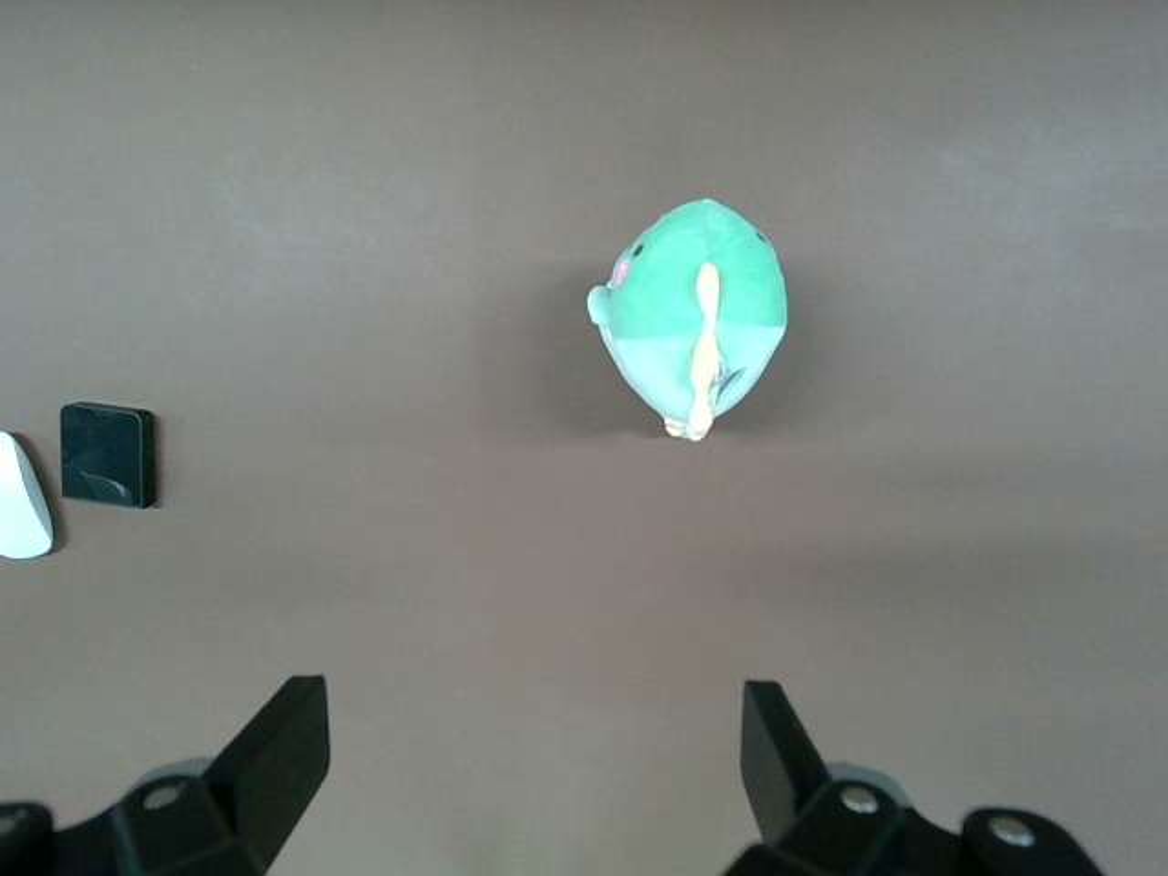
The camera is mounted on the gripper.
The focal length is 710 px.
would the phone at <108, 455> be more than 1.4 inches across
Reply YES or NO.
YES

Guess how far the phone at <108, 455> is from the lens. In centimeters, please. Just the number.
59.7

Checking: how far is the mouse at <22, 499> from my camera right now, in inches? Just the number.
23.8

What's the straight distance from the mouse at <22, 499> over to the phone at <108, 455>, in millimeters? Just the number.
88

